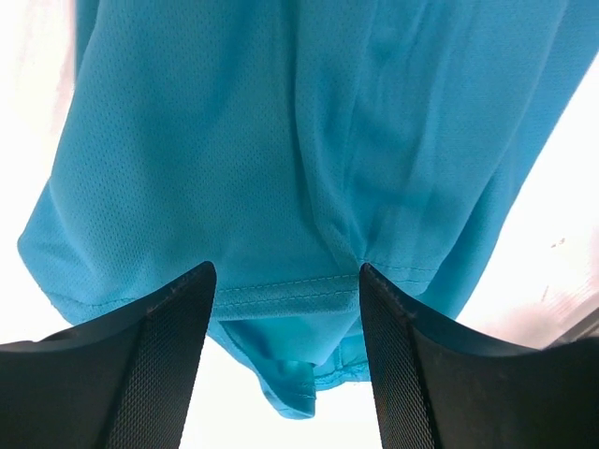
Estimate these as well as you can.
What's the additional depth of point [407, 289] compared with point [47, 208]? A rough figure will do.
3 cm
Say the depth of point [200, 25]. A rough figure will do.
11 cm
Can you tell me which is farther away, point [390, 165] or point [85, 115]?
point [390, 165]
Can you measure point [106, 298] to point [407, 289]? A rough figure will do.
13 cm
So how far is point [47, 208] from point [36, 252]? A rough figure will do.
2 cm
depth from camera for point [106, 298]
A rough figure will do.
15 cm
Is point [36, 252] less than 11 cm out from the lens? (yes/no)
no
